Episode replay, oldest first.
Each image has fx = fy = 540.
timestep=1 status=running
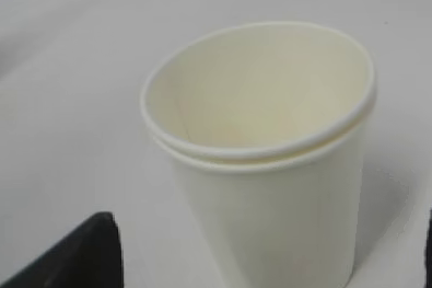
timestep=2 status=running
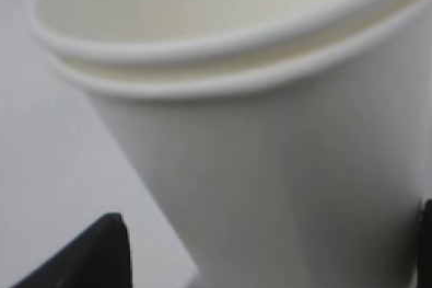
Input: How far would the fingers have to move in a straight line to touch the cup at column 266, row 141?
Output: 1.8 inches
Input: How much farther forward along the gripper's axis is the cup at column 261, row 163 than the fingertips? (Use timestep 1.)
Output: 1.1 inches
